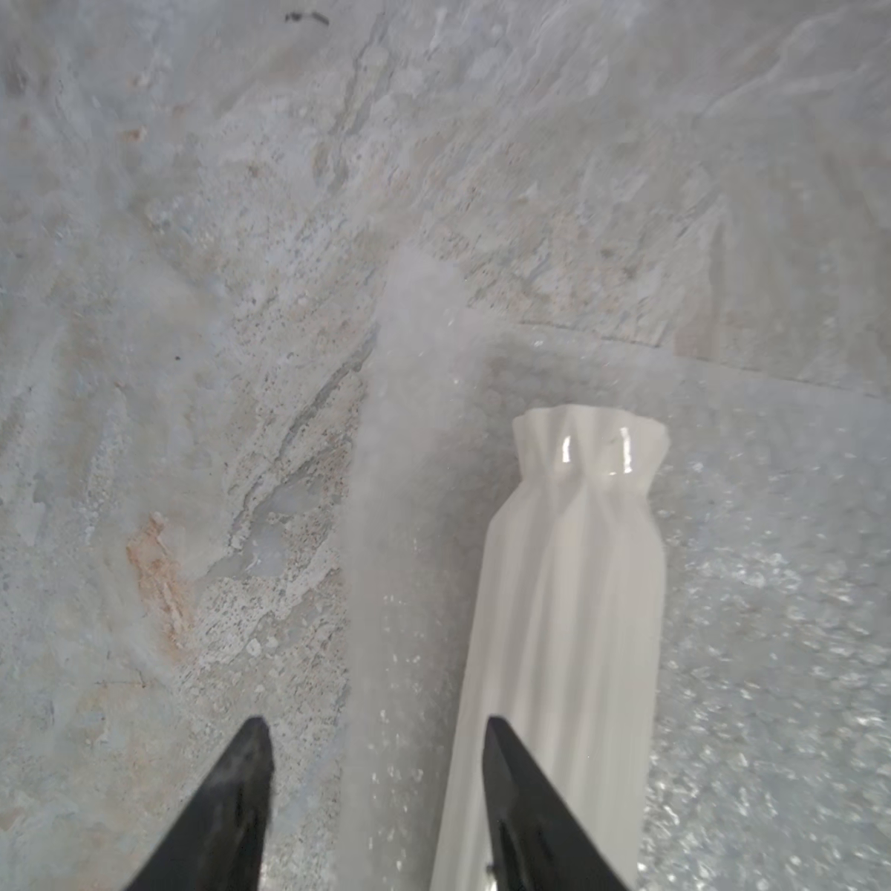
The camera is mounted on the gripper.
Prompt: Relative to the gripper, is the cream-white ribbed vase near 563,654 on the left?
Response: no

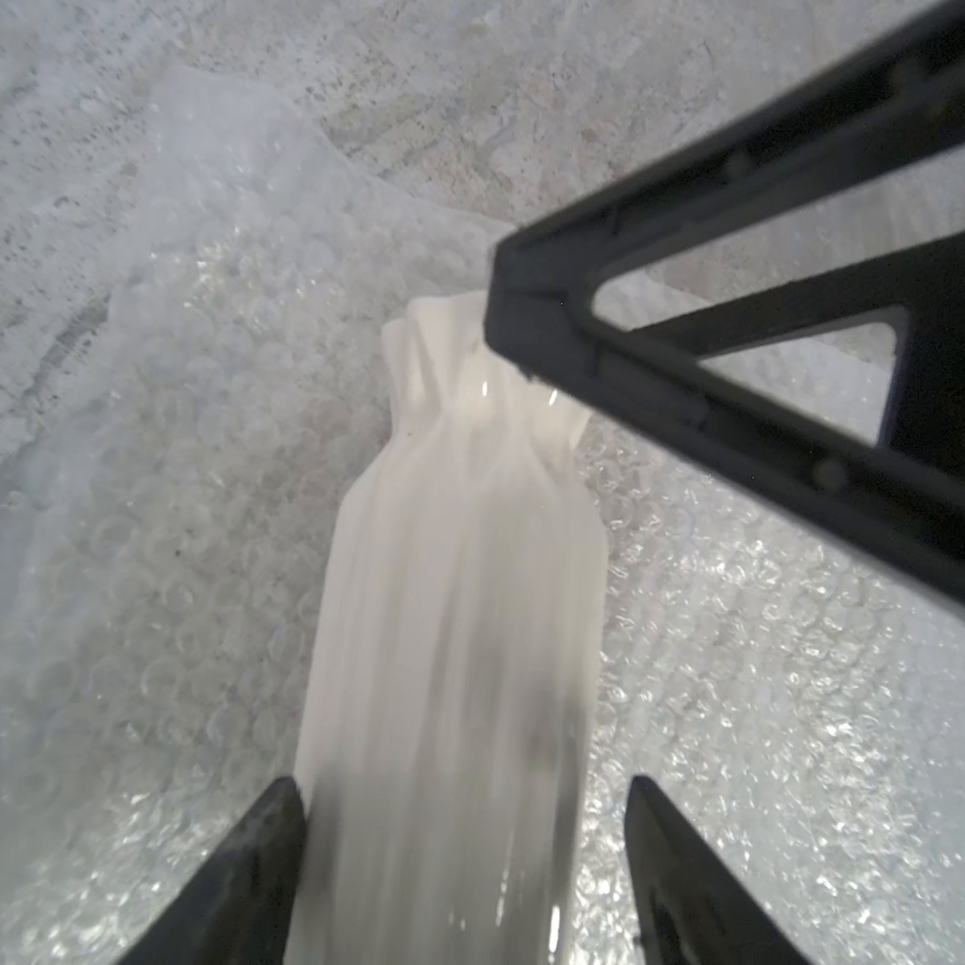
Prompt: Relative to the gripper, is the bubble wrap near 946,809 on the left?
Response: no

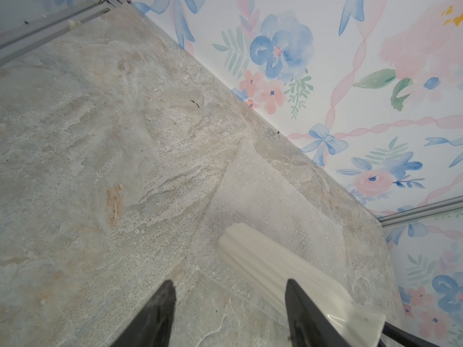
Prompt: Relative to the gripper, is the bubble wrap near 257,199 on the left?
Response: no

